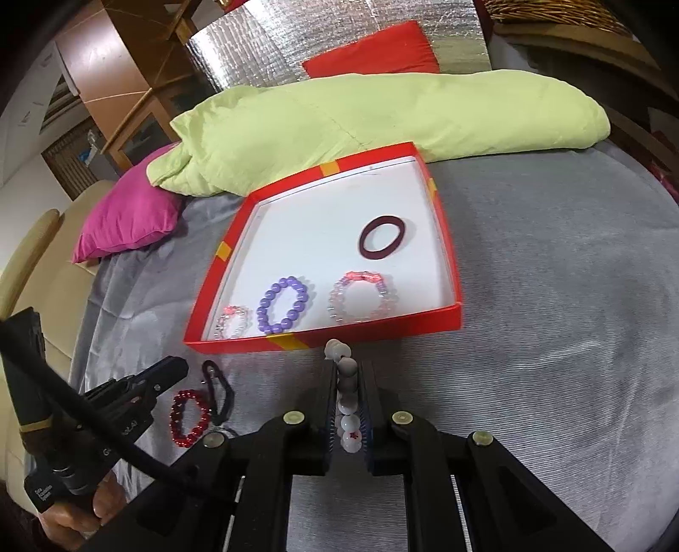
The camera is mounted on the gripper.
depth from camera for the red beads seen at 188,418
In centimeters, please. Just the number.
20.8
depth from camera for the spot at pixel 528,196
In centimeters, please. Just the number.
21.5
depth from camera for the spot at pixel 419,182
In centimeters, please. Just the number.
27.8
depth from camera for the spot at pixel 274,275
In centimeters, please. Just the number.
27.4
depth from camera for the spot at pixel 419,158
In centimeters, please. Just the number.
27.5
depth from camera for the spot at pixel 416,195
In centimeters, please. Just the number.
26.5
